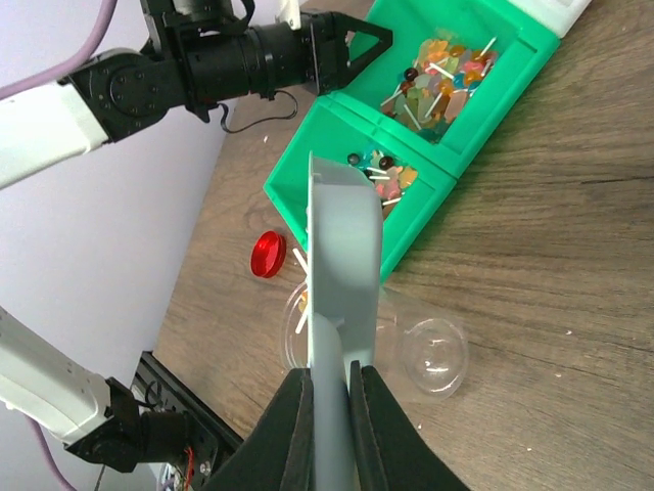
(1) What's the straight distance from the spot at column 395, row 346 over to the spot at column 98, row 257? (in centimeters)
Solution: They're about 63.4 centimeters apart.
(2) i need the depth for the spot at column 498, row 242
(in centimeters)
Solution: It's roughly 30.2 centimeters from the lens.
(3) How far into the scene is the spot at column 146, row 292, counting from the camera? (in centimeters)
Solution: I'd say 80.0 centimeters.
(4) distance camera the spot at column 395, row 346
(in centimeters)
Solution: It's 34.4 centimeters away.
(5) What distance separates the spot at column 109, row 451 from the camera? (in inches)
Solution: About 17.8 inches.
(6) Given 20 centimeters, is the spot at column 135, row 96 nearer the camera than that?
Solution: nope
